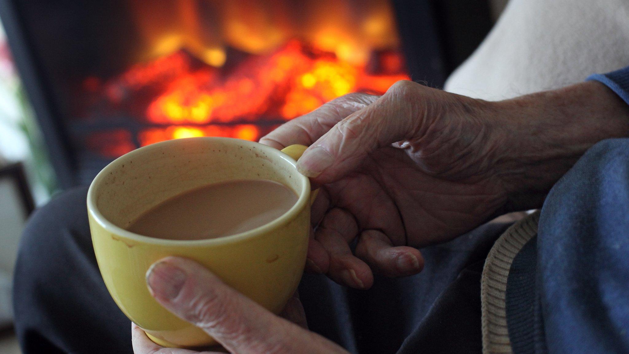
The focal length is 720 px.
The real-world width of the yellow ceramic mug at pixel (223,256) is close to 10.0 cm.
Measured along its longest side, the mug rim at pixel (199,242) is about 9.8 cm.
